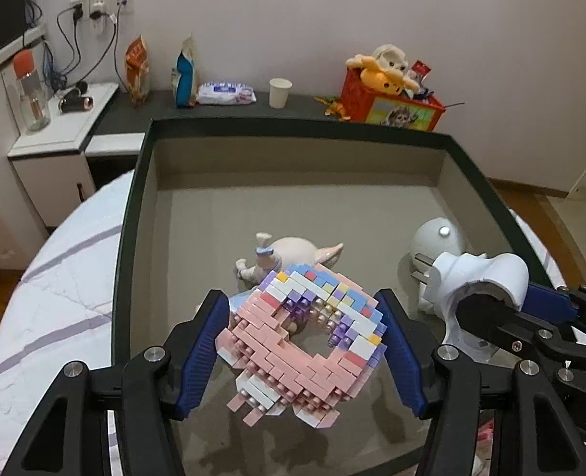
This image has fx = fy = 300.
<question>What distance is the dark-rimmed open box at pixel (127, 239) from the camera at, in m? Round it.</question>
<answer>0.14</answer>
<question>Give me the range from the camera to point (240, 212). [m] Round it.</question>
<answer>0.22</answer>
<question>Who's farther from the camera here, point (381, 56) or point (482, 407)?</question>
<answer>point (381, 56)</answer>
